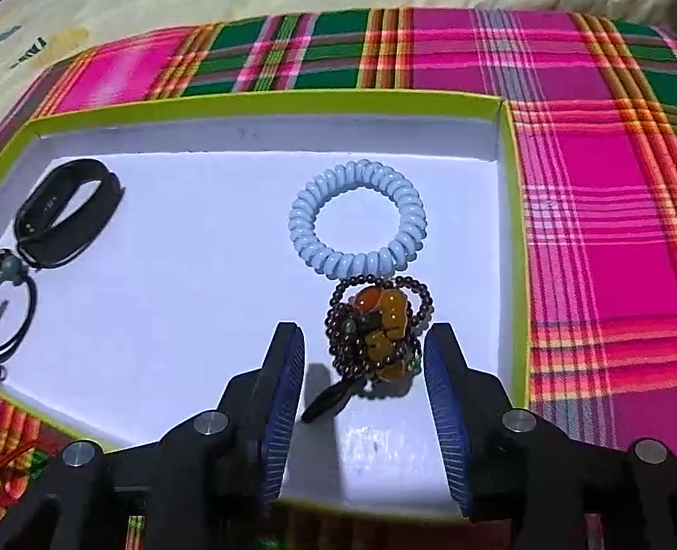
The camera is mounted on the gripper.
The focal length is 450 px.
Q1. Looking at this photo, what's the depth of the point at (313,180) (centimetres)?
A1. 18.4

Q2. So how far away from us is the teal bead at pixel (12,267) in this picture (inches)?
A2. 7.3

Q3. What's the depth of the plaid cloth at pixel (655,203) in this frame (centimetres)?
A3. 15.7

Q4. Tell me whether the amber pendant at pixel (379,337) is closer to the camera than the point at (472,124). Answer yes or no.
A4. yes

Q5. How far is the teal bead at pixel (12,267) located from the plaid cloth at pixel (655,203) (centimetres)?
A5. 30.7

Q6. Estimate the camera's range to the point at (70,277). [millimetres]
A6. 187

